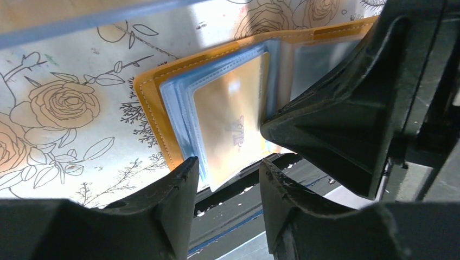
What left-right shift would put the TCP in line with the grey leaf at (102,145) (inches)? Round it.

left 3

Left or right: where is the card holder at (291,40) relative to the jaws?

right

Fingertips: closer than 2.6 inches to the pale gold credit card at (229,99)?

yes

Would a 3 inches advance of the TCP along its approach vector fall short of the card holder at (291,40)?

no

